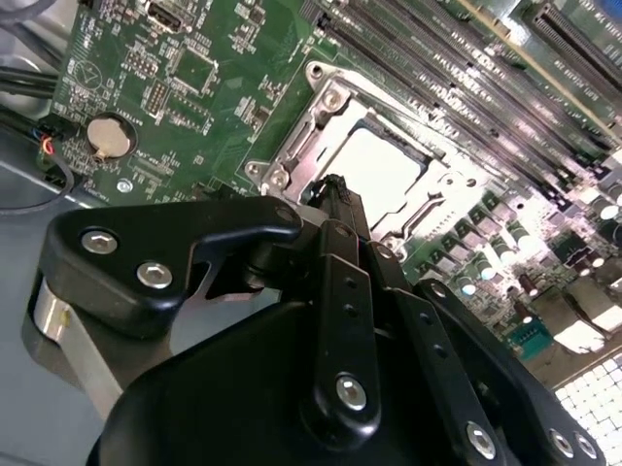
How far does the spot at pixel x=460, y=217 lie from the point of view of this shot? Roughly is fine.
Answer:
It's about 8 in away.
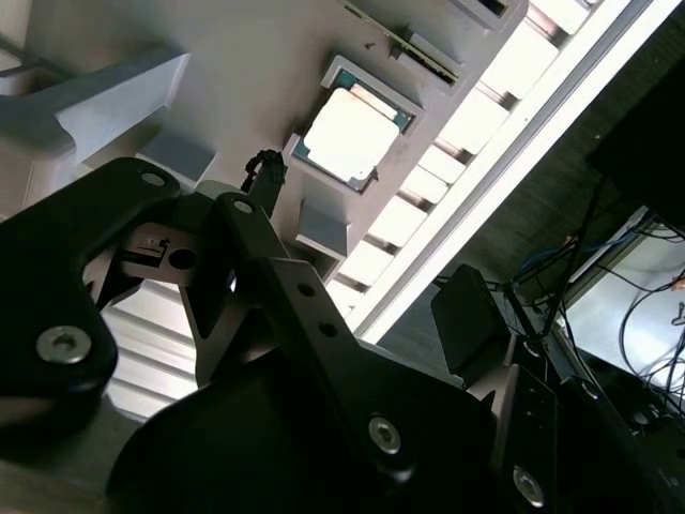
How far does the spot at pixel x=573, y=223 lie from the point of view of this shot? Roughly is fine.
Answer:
It's about 49 in away.
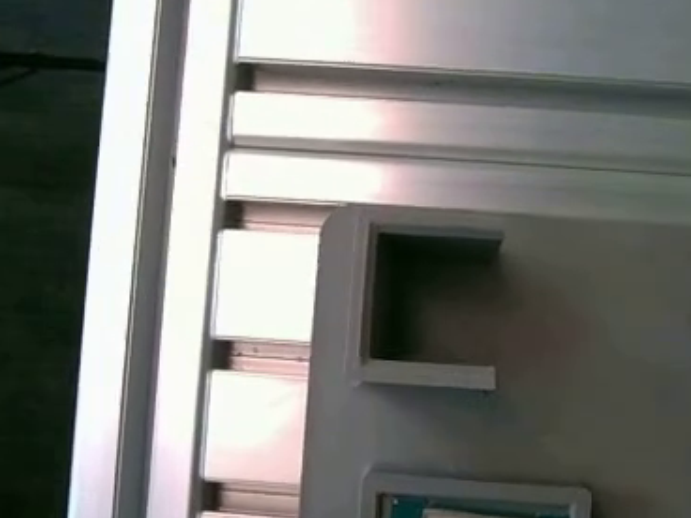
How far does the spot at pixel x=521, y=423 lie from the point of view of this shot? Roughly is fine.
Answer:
It's about 8 in away.
